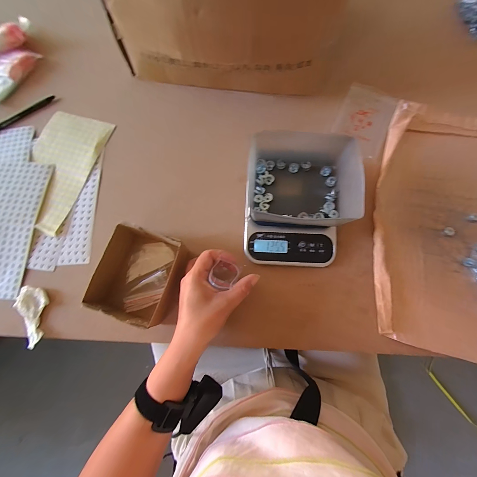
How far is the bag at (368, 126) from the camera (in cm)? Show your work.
Opposite edges: (388, 96), (364, 158)
Real size: about 13.1 cm
Size in the image = sqrt((388 - 364)^2 + (158 - 96)^2) = 66 px
Focal length: about 230 px
Depth = focal length * real size / size in the image = 230 * 13.1 / 66 = 45.7 cm
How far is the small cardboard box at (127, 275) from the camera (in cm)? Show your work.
Opposite edges: (156, 234), (121, 321)
Real size: about 14.4 cm
Size in the image = sqrt((156 - 121)^2 + (321 - 234)^2) = 94 px
Depth = focal length * real size / size in the image = 230 * 14.4 / 94 = 35.2 cm
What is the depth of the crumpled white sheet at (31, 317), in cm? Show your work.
Opposite edges: (40, 288), (28, 349)
Real size: about 9.6 cm
Size in the image = sqrt((40 - 28)^2 + (349 - 288)^2) = 62 px
Depth = focal length * real size / size in the image = 230 * 9.6 / 62 = 35.6 cm
